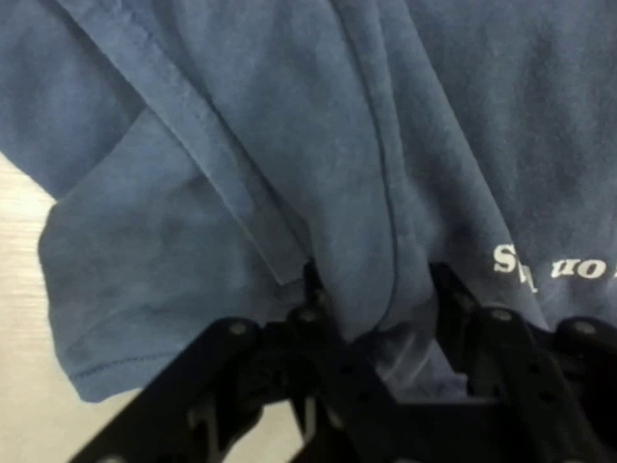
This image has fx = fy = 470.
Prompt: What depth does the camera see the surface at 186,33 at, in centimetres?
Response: Around 13.1 cm.

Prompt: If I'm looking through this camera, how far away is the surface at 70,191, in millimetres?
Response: Around 145 mm.

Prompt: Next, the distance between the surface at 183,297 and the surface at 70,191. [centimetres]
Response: I get 5.6 cm.

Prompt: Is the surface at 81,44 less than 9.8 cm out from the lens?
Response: No

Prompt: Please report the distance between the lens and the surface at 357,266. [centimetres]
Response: 13.7 cm.

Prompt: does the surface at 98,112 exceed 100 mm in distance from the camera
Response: Yes

